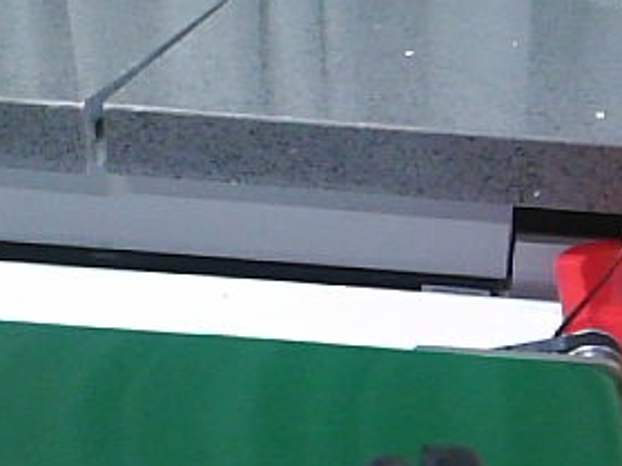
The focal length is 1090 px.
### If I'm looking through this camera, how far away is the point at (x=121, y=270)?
24.5 in.

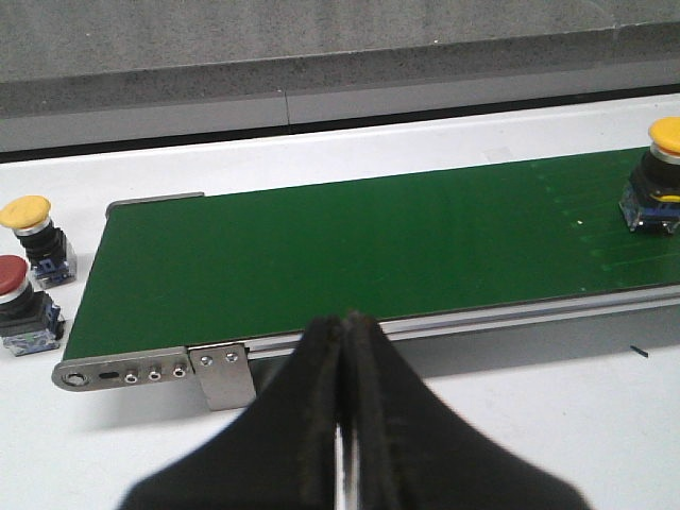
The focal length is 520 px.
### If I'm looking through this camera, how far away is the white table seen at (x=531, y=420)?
13.6 in.

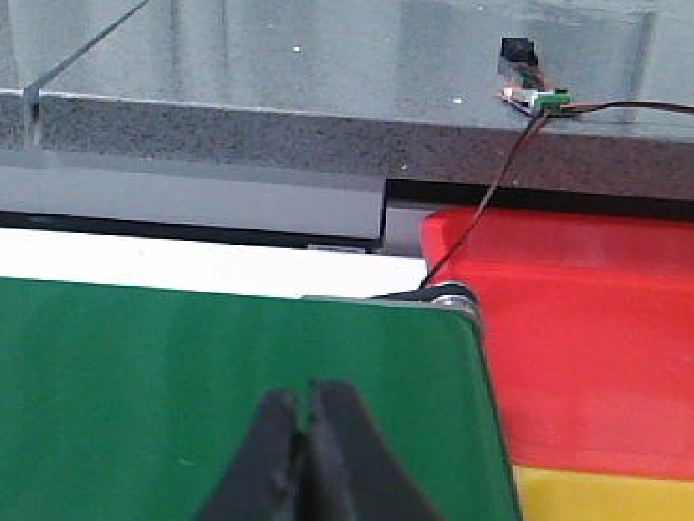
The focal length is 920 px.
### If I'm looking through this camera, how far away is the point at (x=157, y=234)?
24.0 in.

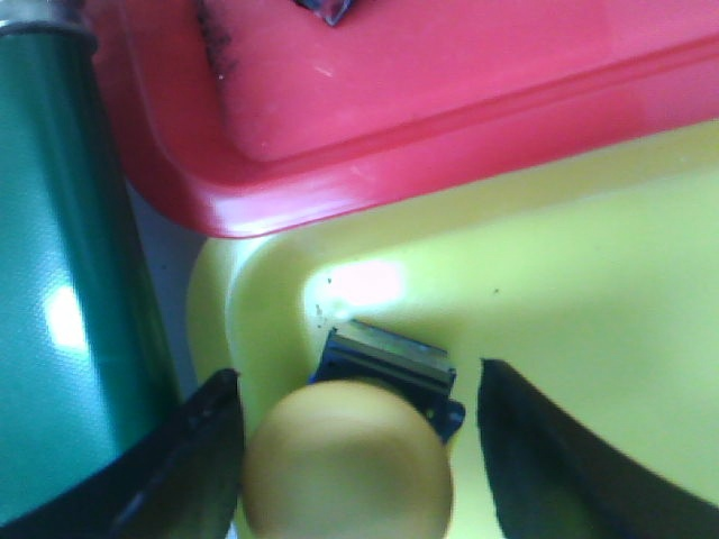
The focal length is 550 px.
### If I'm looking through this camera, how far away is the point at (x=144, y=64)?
5.9 in.

